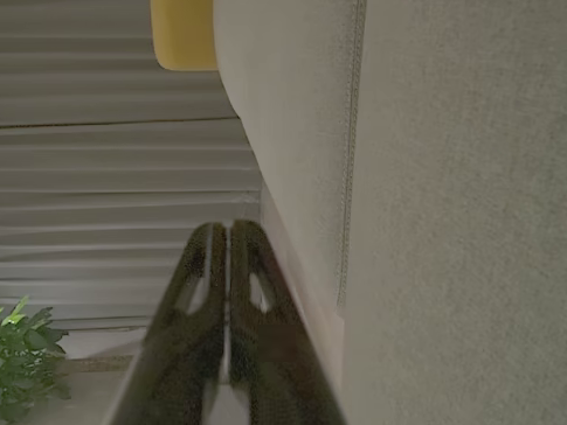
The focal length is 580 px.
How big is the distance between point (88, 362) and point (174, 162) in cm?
135.7

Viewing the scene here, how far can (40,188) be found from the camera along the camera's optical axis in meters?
3.591

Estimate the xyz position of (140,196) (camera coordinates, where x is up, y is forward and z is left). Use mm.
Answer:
(100, 3720, 935)

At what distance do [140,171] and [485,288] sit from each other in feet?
11.758

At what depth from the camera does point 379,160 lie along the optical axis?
0.365m

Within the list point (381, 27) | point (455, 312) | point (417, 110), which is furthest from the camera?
point (381, 27)

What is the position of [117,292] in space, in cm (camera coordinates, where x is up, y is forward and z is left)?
(-55.4, 391.0, 114.3)

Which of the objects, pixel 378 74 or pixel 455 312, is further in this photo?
pixel 378 74

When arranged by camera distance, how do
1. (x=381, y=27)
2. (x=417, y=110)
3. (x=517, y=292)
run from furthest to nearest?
1. (x=381, y=27)
2. (x=417, y=110)
3. (x=517, y=292)

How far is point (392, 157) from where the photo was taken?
336 millimetres

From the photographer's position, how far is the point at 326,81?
0.598 metres

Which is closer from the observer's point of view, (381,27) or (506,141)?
(506,141)

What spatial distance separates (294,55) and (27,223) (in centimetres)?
339.7

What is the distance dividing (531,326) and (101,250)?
3828 mm

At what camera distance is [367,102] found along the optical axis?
399 millimetres

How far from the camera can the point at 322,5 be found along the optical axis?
593 millimetres

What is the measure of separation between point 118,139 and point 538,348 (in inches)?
141.02

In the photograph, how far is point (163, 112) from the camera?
140.02 inches

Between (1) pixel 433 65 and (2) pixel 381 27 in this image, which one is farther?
(2) pixel 381 27

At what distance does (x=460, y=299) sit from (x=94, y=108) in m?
3.526

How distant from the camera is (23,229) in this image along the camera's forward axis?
365.4cm

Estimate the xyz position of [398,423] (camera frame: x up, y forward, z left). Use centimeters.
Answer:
(-11.5, 32.8, -6.1)

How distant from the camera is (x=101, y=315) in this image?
154.94 inches
